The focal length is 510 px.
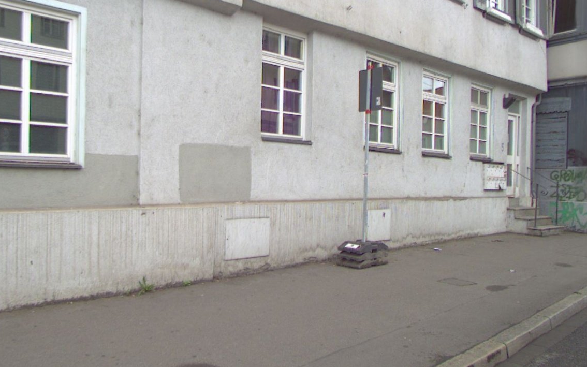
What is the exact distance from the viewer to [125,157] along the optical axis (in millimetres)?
5725

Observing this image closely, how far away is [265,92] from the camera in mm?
7885

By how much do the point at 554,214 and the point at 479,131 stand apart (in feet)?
10.8

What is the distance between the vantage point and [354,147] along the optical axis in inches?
352

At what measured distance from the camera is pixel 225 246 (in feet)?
21.9

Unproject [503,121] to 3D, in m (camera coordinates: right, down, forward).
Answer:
(5.04, -1.46, 13.36)

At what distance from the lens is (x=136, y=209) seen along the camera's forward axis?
5.65 metres

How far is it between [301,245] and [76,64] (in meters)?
4.07

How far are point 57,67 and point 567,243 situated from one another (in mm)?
10531

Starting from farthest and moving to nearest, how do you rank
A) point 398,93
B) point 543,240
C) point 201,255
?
point 543,240
point 398,93
point 201,255

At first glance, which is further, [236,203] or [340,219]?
[340,219]

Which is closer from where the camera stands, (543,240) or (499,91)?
(543,240)

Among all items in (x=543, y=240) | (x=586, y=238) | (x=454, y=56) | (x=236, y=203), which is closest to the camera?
(x=236, y=203)

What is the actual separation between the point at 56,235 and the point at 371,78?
5.19 meters

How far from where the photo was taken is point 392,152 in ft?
32.2

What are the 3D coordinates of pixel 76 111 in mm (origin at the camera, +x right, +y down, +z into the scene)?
(-2386, -766, 5373)

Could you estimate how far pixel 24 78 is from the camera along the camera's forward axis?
4922mm

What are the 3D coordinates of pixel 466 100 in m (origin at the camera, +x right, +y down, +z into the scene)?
(3.71, -1.74, 11.89)

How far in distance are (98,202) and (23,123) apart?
1121 millimetres

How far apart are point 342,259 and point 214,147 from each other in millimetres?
2751

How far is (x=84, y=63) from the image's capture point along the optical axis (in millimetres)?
5335

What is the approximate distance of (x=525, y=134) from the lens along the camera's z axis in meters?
14.6
